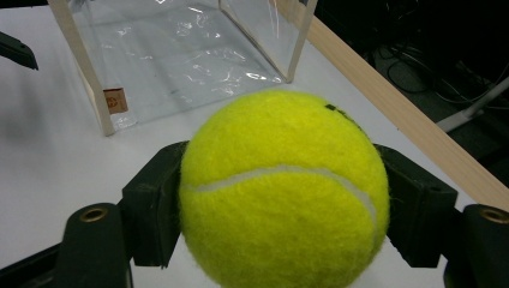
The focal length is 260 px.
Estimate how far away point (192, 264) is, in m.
0.221
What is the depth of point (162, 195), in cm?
6.9
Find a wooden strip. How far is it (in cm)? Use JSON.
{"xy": [442, 150], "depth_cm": 37.5}
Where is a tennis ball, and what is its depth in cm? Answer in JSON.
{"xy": [283, 195], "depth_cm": 6.0}
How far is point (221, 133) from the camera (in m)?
0.070
